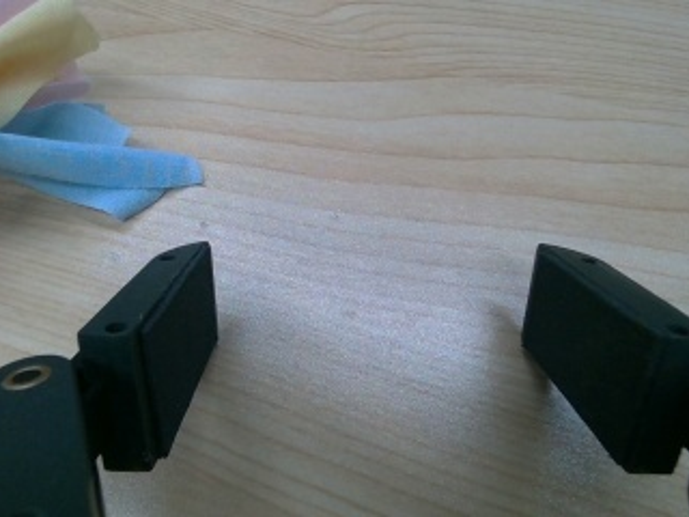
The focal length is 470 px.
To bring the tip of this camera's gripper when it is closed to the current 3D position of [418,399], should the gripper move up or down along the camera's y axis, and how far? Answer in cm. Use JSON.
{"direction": "down", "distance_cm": 2.3}

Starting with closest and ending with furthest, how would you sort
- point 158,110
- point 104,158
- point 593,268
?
point 593,268, point 104,158, point 158,110

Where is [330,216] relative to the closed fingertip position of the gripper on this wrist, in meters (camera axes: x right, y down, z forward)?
(-0.010, -0.017, 0.005)

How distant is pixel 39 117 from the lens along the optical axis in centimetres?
11.1

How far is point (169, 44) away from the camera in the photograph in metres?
0.148

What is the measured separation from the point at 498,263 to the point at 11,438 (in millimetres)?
98

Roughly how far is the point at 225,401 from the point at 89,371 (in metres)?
0.039

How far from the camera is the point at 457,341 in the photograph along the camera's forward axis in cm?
10.3

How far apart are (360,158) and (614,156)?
70mm

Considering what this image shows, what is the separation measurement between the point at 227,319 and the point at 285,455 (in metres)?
0.032

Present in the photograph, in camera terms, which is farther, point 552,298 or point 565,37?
point 565,37

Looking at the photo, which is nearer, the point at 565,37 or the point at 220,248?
the point at 220,248

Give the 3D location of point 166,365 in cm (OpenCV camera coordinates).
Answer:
(-2.6, 1.6, 6.8)

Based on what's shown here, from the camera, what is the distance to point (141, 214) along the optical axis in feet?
0.384

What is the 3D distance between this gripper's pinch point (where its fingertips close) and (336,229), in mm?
16

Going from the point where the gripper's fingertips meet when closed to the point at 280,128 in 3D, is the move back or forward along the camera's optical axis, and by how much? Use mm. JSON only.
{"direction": "forward", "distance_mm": 19}

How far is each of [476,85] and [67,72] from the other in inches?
4.41

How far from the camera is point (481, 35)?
153 millimetres

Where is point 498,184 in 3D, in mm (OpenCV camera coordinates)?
(40, -20, 124)

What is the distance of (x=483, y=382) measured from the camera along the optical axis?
9.9 centimetres

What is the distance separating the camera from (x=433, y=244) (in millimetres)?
115

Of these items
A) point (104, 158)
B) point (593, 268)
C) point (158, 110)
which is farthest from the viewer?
point (158, 110)

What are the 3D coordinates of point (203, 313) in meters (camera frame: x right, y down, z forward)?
(-0.025, 0.010, 0.083)

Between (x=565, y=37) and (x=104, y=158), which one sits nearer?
(x=104, y=158)

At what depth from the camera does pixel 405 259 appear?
0.113 metres

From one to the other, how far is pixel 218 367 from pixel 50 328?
40 mm

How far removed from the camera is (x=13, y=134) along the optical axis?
0.326 ft
